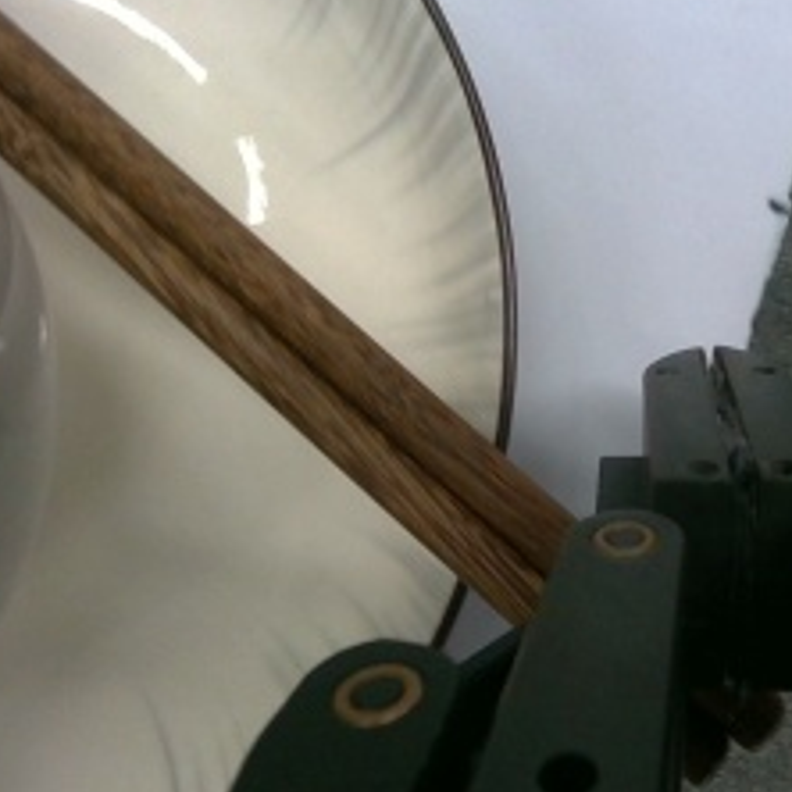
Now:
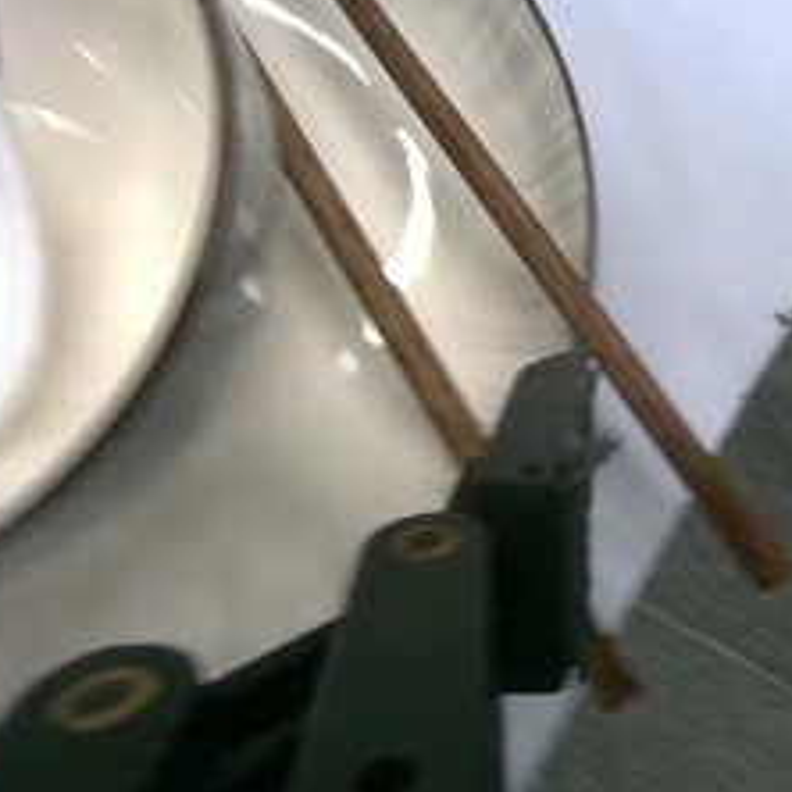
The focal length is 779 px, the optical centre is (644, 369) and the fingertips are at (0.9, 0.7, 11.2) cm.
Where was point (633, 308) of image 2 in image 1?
[596, 239]
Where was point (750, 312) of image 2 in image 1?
[744, 210]
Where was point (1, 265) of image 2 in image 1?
out of view
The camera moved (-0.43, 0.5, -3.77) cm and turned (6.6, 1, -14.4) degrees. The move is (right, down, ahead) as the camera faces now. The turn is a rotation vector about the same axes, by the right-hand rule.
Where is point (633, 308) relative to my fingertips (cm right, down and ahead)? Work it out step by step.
In image 1: (596, 239)
Lens distortion: small
Without the rotation = (596, 239) rotated by (-6.6, -1, 14.4) degrees = (605, 319)
Parallax in x = 605 - 633 = -28 px
Pixels from centre = 605 - 644 = -39 px
Depth = (focal length * move right - pixels from centre * move ahead) / parallax = (779 * (-0.43) - (-39) * (-3.77)) / (-28) = (-334.97 - 147.03) / (-28) = -482 / (-28) = 17.2 cm
Right of the camera = (x - centre x) * depth / focal length = (633 - 644) * 17.2 / 779 = -0.2 cm
Down from the camera = (y - centre y) * depth / focal length = (308 - 369) * 17.2 / 779 = -1.3 cm
From the fingertips = (right, down, depth) - fingertips = (-0.2, -1.3, 17.2) - (0.9, 0.7, 11.2) = (-1.1, -2.0, 6.0) cm
Between the fingers? no
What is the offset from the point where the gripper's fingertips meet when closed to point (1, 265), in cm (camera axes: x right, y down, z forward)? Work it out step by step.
In image 1: out of view, so can't triangulate
Depth by eye ~ 12.5 cm
Right of the camera = (x - centre x) * depth / focal length = (1 - 644) * 12.5 / 779 = -10.3 cm
Down from the camera = (y - centre y) * depth / focal length = (265 - 369) * 12.5 / 779 = -1.7 cm
From the fingertips = (right, down, depth) - fingertips = (-10.3, -1.7, 12.5) - (0.9, 0.7, 11.2) = (-11.2, -2.4, 1.3) cm
Between the fingers? no
